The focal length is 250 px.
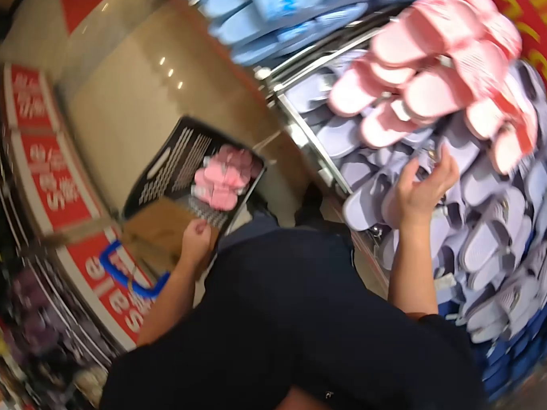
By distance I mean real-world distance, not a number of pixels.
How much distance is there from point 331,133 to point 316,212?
2.506 ft

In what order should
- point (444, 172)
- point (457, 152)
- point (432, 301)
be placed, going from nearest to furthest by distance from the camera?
point (444, 172), point (432, 301), point (457, 152)

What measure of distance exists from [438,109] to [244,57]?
1.290ft

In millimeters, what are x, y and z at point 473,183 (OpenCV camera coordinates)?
(455, -47, 424)

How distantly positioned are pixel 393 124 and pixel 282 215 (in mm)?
965

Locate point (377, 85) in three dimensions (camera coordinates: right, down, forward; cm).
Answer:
(20.6, -23.4, 41.2)

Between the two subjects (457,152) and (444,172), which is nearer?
(444,172)

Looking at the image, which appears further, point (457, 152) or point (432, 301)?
point (457, 152)

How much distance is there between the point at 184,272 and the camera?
48.7 centimetres

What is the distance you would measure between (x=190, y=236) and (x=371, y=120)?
1.553 ft

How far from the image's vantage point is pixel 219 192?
125.4cm

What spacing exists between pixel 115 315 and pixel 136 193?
0.69 m

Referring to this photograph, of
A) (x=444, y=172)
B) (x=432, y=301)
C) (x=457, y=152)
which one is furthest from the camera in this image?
(x=457, y=152)

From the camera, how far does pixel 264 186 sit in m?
1.47

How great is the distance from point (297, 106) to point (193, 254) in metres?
0.40

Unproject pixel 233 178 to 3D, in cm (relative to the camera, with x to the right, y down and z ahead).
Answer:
(-19.2, -13.0, 117.7)

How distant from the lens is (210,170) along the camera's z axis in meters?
1.21

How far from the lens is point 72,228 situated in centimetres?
102.6

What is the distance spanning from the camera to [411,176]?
356mm

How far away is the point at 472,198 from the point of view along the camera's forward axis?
1.420ft

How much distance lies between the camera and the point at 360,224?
0.49m

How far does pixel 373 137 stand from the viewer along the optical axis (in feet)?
1.47
